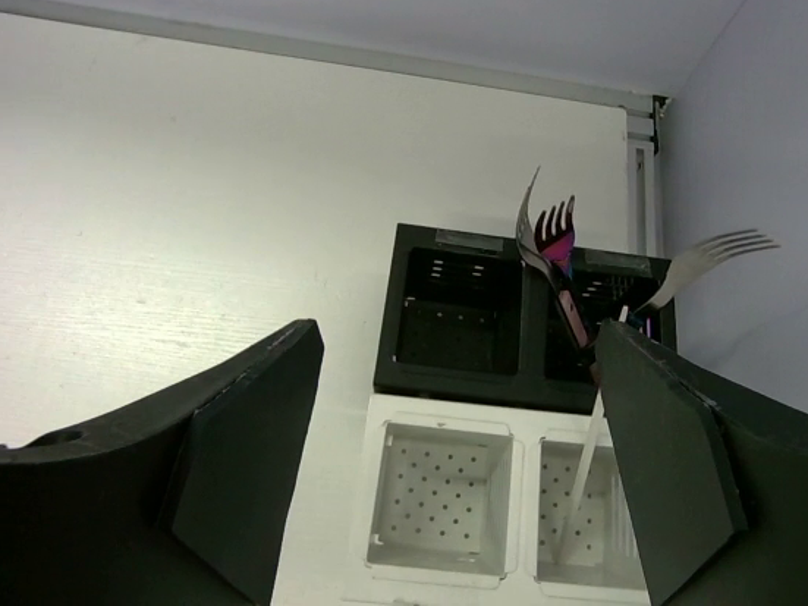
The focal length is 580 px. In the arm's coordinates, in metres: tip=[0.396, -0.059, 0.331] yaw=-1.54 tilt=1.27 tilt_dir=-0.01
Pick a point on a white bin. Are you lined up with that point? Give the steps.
White bin: pixel (446, 504)
Spot straight below the gripper: (416, 427)
Offset right in the picture ~ 0.028 m
Offset up in the picture ~ -0.041 m
Picture right, in the arm's axes = (cos(yaw), sin(yaw)) = (cos(-1.54), sin(-1.54)) = (0.031, -1.000)
Picture up, in the arm's axes = (-sin(yaw), cos(yaw)) = (1.000, 0.031)
Move = offset right * picture right + offset up * picture up = 0.028 * (0.031, -1.000) + (-0.041) * (1.000, 0.031) = (-0.040, -0.029) m
Target = tip + move = (0.396, -0.059) + (-0.040, -0.029) = (0.356, -0.088) m
Length of the move = sqrt((-0.040)**2 + (-0.029)**2) = 0.049 m
Lined up (within 0.02 m)? 0.049 >= 0.02, so no
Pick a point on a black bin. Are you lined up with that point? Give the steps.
Black bin: pixel (461, 313)
Spot straight below the gripper: (416, 427)
Offset right in the picture ~ 0.039 m
Offset up in the picture ~ 0.102 m
Picture right, in the arm's axes = (cos(yaw), sin(yaw)) = (cos(-1.54), sin(-1.54)) = (0.031, -1.000)
Picture up, in the arm's axes = (-sin(yaw), cos(yaw)) = (1.000, 0.031)
Move = offset right * picture right + offset up * picture up = 0.039 * (0.031, -1.000) + 0.102 * (1.000, 0.031) = (0.103, -0.036) m
Target = tip + move = (0.396, -0.059) + (0.103, -0.036) = (0.499, -0.095) m
Length of the move = sqrt(0.103**2 + (-0.036)**2) = 0.109 m
Lined up (within 0.02 m)? 0.109 >= 0.02, so no
